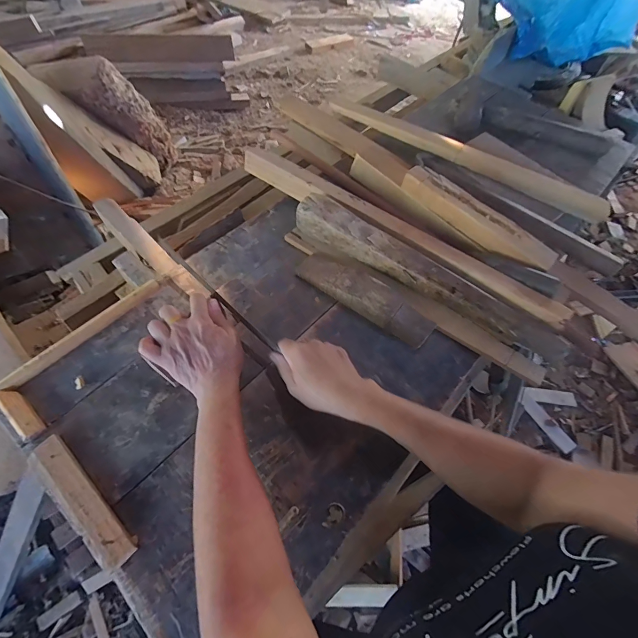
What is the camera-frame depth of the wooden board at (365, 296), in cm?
50.1
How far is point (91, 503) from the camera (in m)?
0.357
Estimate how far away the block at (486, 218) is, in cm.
55.0
